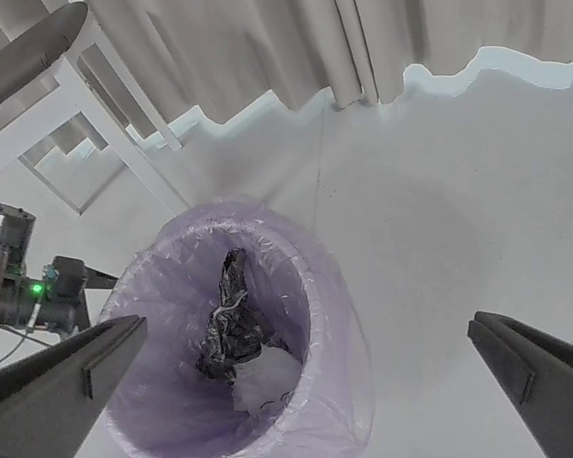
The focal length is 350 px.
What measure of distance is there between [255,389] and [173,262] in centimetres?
17.4

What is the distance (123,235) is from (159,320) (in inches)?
17.79

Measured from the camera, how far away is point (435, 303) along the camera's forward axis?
0.465m

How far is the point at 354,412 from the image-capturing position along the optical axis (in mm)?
301

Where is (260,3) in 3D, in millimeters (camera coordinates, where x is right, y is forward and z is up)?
(-53, 557, 409)

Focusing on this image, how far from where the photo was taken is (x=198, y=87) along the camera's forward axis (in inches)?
29.30

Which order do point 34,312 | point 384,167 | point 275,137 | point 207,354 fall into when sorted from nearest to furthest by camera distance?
point 34,312
point 207,354
point 384,167
point 275,137

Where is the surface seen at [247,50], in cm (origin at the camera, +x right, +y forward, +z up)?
(-9.0, 70.8, 39.1)

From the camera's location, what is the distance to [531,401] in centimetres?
7.1

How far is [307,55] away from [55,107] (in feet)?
1.698

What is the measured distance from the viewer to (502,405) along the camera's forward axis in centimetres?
36.8

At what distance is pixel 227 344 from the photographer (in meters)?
0.369

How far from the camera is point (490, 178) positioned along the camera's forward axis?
525mm

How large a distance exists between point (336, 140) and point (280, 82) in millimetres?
176

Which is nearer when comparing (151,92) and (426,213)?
(426,213)

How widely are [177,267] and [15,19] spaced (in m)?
0.822

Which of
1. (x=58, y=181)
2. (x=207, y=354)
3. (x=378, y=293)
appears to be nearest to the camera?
(x=207, y=354)

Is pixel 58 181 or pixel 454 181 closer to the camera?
pixel 454 181

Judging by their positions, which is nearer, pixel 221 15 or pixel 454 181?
pixel 454 181

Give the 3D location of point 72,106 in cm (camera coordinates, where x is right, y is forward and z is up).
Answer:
(-26.1, 36.7, 13.6)

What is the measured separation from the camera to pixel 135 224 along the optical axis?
2.529ft

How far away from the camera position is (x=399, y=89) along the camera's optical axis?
648mm

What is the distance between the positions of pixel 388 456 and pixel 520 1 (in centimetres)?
78.5
